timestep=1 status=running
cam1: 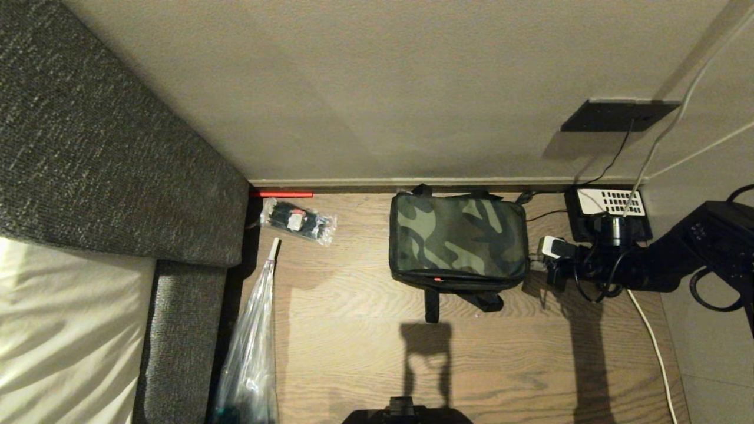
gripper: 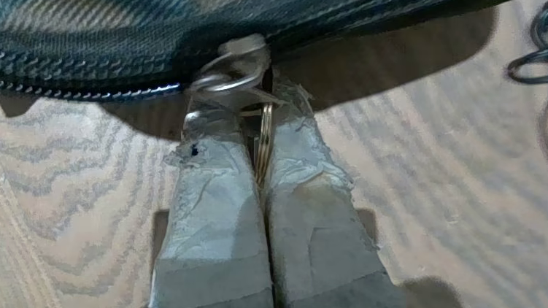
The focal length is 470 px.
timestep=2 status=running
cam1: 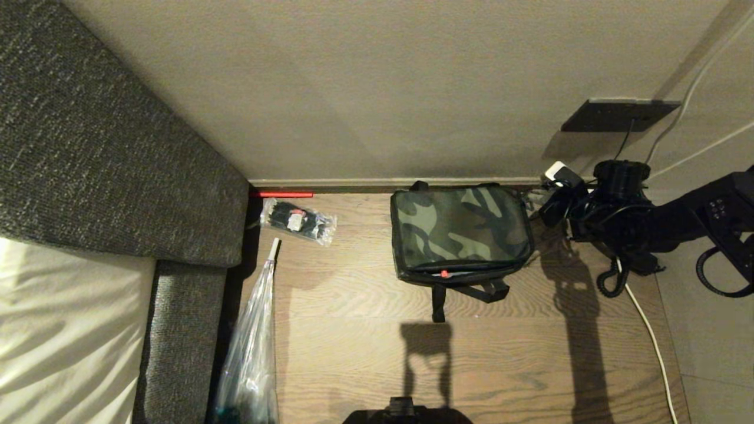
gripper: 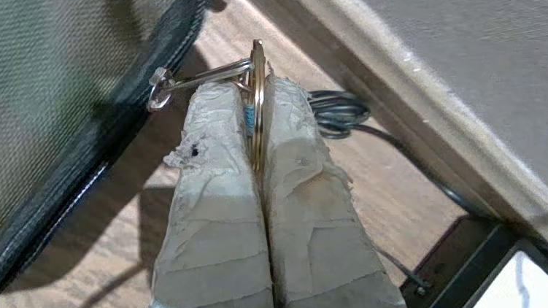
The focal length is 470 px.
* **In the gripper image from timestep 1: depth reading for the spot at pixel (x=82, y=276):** 24.4 centimeters.
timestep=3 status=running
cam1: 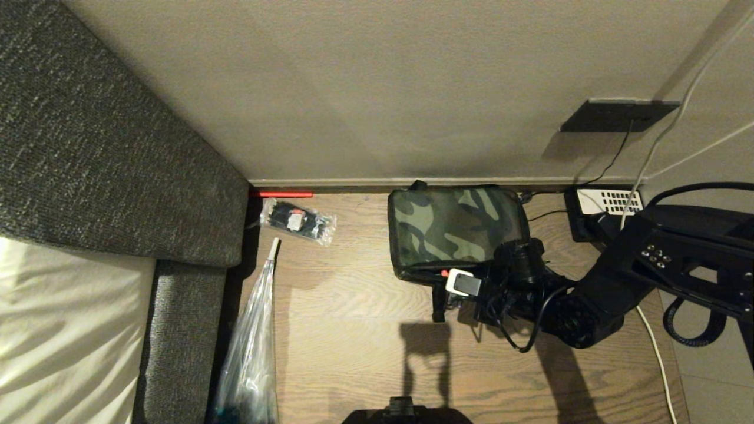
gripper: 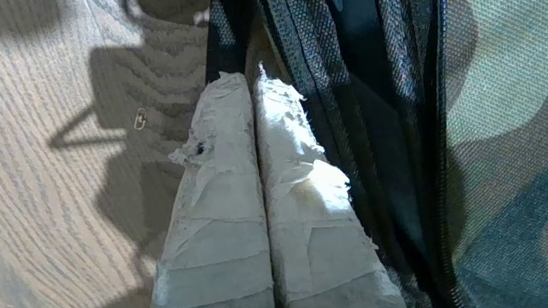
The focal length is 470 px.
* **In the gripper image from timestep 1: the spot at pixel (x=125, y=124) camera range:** 23.4 centimeters.
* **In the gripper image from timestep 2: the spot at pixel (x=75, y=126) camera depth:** 12.3 centimeters.
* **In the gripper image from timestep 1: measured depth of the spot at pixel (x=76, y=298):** 24.6 centimeters.
